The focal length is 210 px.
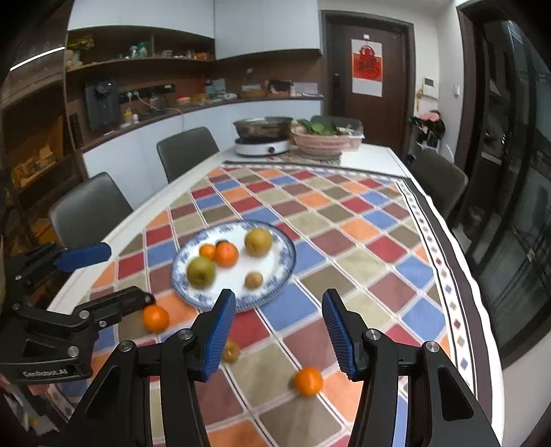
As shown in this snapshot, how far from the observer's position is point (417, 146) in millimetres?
1657

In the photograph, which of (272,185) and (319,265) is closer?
(319,265)

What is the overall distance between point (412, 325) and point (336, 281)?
0.459ft

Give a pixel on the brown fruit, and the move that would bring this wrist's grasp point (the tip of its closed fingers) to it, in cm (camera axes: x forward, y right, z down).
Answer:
(231, 351), offset (8.6, -5.5, 9.5)

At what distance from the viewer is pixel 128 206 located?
2.608 feet

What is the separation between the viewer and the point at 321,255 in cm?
36.8

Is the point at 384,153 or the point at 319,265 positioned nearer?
the point at 319,265

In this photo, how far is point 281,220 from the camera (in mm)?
459

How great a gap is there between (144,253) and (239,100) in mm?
1933

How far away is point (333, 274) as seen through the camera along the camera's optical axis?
1.090ft

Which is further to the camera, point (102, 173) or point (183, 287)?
point (102, 173)

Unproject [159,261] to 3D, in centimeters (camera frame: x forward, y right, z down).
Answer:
(36.9, -23.4, 4.7)

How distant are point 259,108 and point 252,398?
6.909 feet

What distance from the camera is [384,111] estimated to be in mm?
1810

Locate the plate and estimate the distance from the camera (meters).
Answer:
(286, 272), 0.322 meters

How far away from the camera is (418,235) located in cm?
40.1

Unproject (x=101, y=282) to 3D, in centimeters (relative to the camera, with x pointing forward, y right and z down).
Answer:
(31.8, -36.6, 9.4)

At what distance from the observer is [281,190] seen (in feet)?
1.894

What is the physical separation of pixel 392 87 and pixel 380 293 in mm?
2395
